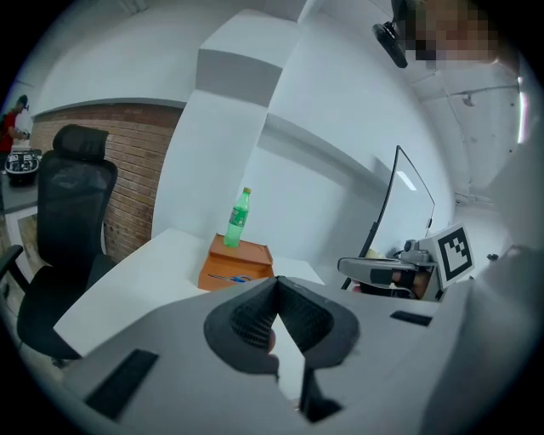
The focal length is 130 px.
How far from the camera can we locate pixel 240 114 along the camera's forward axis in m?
0.508

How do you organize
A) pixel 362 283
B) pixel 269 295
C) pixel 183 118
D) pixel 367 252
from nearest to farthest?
pixel 269 295
pixel 362 283
pixel 183 118
pixel 367 252

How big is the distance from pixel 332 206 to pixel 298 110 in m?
0.689

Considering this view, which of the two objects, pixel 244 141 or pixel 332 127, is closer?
pixel 244 141

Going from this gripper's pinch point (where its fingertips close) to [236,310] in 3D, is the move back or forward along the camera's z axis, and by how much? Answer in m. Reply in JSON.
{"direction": "back", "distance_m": 0.054}

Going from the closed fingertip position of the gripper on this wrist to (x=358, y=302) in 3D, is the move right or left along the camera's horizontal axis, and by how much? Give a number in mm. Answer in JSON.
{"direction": "right", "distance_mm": 38}

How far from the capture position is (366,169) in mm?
755

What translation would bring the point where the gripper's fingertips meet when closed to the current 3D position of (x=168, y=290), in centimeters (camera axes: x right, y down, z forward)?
(-28.4, 14.6, 14.2)

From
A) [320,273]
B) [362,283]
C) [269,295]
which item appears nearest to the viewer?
[269,295]

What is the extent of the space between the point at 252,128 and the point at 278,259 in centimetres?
68.1

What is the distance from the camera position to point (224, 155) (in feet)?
1.776

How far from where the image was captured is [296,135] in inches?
28.18

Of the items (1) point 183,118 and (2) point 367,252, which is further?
(2) point 367,252

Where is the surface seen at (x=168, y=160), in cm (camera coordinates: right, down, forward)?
(-50.8, -26.9, 49.0)

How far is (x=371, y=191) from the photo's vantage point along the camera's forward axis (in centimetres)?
96.8

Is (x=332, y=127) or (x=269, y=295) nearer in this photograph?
(x=269, y=295)

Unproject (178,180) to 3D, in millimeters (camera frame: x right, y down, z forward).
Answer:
(-458, -169, 521)

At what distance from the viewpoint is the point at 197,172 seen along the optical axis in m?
0.532

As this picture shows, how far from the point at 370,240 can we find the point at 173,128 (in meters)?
1.434

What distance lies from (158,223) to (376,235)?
1286 mm

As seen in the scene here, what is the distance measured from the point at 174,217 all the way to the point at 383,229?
1250 mm

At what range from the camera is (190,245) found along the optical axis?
490mm

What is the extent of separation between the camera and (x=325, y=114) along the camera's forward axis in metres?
0.604

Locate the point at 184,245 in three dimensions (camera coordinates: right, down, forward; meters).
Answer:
(-0.377, 0.128, 0.468)

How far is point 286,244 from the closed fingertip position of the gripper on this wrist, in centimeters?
82.0

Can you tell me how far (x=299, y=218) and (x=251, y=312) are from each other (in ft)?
2.763

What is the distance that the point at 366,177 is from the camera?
892mm
